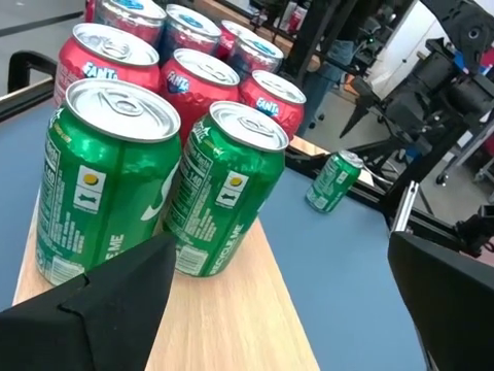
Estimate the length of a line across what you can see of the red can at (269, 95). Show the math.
Actual span ≈ 6.0 cm
Endpoints: (248, 79), (302, 119)
Apparent span = √((302 − 248)² + (119 − 79)²) = 67 px
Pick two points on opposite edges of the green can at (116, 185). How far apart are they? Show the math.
Actual span ≈ 6.1 cm
Endpoints: (44, 177), (167, 191)
Apparent span = √((167 − 44)² + (191 − 177)²) = 124 px
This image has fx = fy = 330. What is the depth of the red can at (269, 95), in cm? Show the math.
Depth = focal length × actual span / apparent span = 330 × 6.0 / 67 = 29.6 cm
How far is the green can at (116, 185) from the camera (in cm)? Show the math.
Depth = focal length × actual span / apparent span = 330 × 6.1 / 124 = 16.2 cm
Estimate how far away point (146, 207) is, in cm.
18.2
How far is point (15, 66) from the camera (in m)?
0.581
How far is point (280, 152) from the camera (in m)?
0.212
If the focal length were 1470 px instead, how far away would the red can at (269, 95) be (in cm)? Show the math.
Depth = focal length × actual span / apparent span = 1470 × 6.0 / 67 = 131.6 cm
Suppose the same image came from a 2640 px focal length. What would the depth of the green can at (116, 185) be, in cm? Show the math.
Depth = focal length × actual span / apparent span = 2640 × 6.1 / 124 = 129.9 cm
